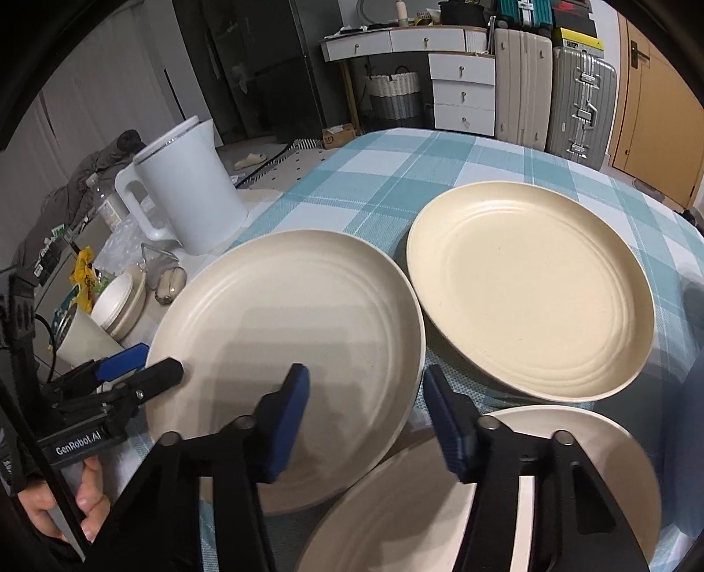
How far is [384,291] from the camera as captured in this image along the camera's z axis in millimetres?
176

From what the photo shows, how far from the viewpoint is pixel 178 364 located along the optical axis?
6.13 inches

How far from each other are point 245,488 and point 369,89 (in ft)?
6.632

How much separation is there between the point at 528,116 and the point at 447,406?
1.726 metres

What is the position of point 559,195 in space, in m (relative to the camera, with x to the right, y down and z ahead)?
(0.192, -0.107, 0.199)

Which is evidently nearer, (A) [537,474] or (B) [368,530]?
(A) [537,474]

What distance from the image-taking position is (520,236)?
0.203m

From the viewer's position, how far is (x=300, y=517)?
0.112 metres

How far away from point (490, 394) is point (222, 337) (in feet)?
0.630

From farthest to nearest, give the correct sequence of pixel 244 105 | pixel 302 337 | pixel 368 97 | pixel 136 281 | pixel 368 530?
pixel 244 105, pixel 368 97, pixel 136 281, pixel 302 337, pixel 368 530

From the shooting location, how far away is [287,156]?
1.698 metres

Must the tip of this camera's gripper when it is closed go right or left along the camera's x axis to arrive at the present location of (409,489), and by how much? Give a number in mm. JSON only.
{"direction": "right", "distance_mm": 20}

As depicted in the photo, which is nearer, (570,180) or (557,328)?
(557,328)

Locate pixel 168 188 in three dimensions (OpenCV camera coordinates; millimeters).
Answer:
(-336, -197, 340)

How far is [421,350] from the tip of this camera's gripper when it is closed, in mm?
31

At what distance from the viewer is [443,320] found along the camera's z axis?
0.520 feet

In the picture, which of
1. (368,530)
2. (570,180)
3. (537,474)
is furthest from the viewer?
(570,180)

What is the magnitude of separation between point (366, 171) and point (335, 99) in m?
1.862

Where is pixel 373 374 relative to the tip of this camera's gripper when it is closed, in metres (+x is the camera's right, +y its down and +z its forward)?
(0.004, 0.004, 0.022)

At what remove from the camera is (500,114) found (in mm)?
1138

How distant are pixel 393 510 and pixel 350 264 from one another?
0.531 feet

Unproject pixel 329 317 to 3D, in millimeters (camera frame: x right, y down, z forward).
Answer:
(-23, 9, 182)

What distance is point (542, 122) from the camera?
1.018 metres

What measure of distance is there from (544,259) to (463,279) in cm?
7.8

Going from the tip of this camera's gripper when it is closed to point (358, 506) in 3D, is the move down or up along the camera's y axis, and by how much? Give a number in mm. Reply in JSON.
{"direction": "down", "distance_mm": 54}

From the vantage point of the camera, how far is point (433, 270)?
0.188m

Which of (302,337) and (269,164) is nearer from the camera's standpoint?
(302,337)
